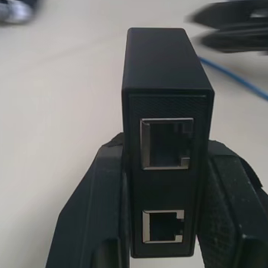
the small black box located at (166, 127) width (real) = 1.9 centimeters
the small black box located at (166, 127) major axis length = 7.3 centimeters
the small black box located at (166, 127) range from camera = 7.1 centimeters
